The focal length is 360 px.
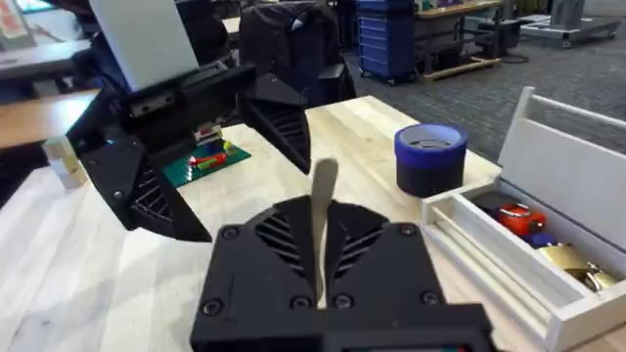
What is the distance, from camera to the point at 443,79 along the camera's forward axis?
3792mm

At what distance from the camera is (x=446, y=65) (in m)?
4.054

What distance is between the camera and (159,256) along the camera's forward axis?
449 millimetres

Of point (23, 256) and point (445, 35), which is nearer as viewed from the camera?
point (23, 256)

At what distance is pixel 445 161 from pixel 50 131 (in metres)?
1.147

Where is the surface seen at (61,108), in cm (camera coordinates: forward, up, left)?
(130.9, 23.0, 94.0)

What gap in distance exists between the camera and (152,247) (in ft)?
1.527

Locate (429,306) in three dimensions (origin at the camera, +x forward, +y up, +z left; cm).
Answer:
(10.4, -3.9, -3.3)

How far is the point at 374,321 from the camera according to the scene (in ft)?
0.323

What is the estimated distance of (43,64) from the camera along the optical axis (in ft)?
5.563

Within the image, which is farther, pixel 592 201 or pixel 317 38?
pixel 317 38

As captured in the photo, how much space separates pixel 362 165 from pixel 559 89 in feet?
11.127

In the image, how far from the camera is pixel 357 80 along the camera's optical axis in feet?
13.403

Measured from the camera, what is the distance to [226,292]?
112 mm

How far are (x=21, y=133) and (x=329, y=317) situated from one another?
1.354 m

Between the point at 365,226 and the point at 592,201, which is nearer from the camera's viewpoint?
the point at 365,226

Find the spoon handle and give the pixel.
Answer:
(320, 227)

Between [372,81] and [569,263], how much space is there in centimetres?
383.7
